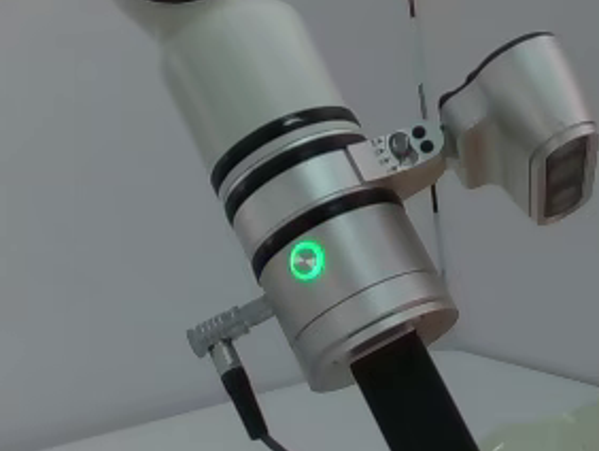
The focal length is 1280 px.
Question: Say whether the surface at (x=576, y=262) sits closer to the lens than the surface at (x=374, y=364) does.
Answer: no

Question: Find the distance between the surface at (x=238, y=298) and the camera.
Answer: That's 103.9 cm.

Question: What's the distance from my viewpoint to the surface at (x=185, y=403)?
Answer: It's 103.0 cm away.

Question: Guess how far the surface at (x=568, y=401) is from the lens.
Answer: About 90.8 cm.

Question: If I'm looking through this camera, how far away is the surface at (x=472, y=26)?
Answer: 99.9 cm from the camera.

